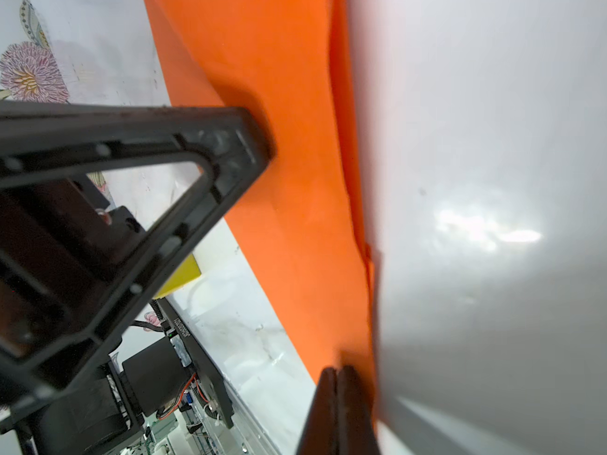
Operator: How far does the sheet @ (276, 136) lie from the point of view of this shot? Answer in metres. Roughly is fine.
Robot: 0.07 m.
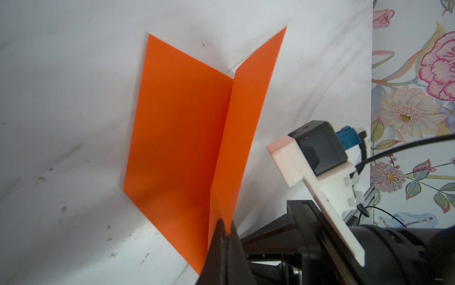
Operator: How far does the sheet @ (177, 138) lie from the point of view of this shot? Answer in metres. Roughly is fine.
Robot: 0.12 m.
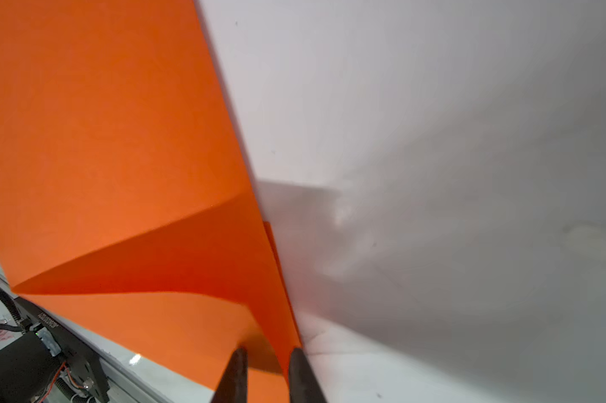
Operator: How far does the paper @ (88, 138) lie from the point of view of this shot? Answer in metres. Roughly is fine.
Robot: 0.10 m.
